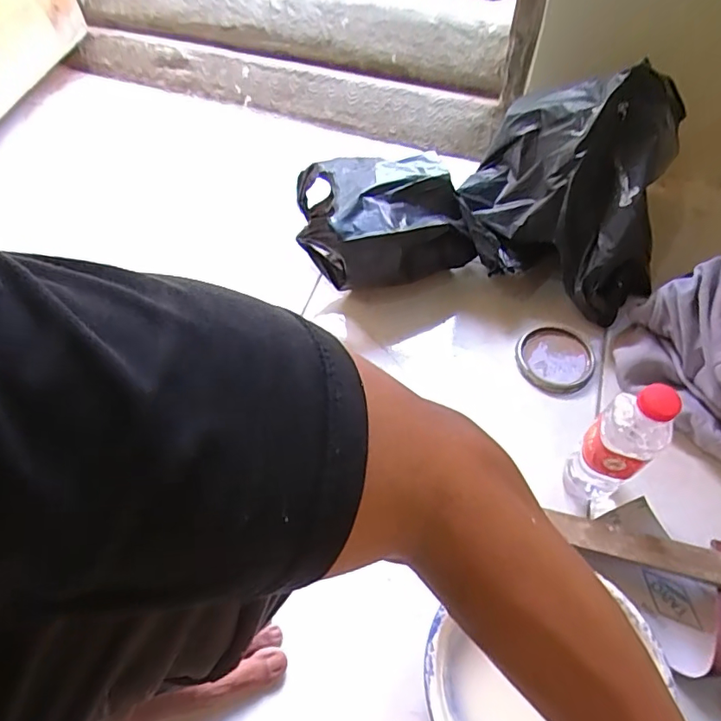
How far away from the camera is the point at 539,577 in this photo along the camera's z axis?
0.20m

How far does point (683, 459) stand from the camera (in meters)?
0.59

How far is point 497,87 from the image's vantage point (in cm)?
88.1

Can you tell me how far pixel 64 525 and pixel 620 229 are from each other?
2.117 feet

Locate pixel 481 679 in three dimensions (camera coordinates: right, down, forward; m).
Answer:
(0.110, 0.290, 0.477)

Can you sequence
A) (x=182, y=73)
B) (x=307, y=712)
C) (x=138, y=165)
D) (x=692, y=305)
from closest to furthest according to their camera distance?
1. (x=307, y=712)
2. (x=692, y=305)
3. (x=182, y=73)
4. (x=138, y=165)

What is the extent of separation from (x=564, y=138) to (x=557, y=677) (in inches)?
24.92

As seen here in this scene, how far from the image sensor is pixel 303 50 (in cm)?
95.6

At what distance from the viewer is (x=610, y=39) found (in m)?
0.74

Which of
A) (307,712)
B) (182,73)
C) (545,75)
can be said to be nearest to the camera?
(307,712)

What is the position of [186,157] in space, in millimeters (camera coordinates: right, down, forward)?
(-392, -456, 1181)

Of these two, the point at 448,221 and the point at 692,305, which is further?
the point at 448,221

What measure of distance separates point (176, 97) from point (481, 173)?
63.2 cm

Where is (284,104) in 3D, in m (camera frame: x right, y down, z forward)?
(-0.142, -0.482, 0.987)

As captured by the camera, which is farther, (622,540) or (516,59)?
(516,59)

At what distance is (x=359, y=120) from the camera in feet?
3.15

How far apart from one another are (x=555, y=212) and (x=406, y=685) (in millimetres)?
558

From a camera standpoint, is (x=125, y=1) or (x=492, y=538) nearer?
(x=492, y=538)

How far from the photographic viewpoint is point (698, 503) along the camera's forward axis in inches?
22.51

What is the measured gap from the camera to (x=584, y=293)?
651 millimetres

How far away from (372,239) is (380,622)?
42.9cm

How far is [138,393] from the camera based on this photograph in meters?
0.14

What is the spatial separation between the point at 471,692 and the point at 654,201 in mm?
755
